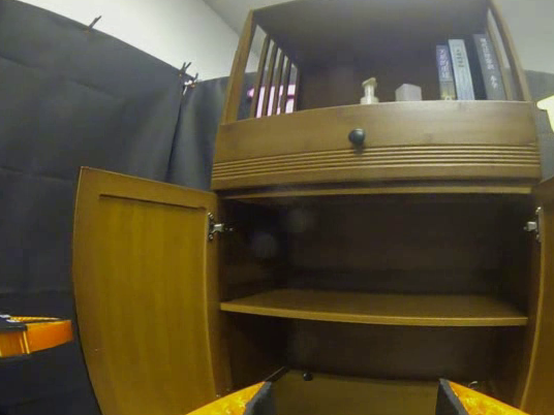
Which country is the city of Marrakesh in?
Marrakesh is in Morocco.
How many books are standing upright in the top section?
There are three books standing there.
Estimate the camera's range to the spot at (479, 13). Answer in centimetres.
~57.2 cm
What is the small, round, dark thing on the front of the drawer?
A drawer knob
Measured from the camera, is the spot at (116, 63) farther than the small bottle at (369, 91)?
Yes
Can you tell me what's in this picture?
A brown wooden cabinet stands with its doors open and its middle shelf bare, with a few books and small items in the open space on top and dark curtains hanging to the left.
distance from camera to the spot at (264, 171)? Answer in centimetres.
~56.2 cm
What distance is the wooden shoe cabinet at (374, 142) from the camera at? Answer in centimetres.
~49.2 cm
